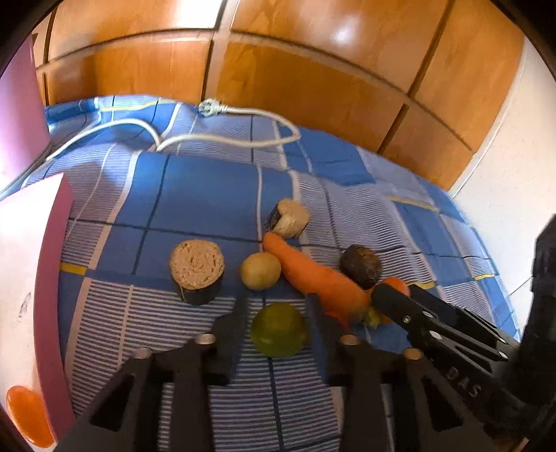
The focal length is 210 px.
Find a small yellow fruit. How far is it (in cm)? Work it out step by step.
Pixel: (261, 269)
Edge pixels: (240, 277), (280, 264)
Apparent span = sqrt((280 - 240)^2 + (277 - 264)^2) = 42 px
Real span: about 2.8 cm
Distance = focal length * real span / apparent span = 210 * 2.8 / 42 = 14.0 cm
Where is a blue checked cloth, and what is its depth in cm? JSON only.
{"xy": [139, 201], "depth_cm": 16.4}
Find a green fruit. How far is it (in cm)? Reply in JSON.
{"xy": [278, 325], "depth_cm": 10.4}
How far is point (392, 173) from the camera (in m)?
0.371
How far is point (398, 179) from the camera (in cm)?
36.5
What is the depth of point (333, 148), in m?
0.325
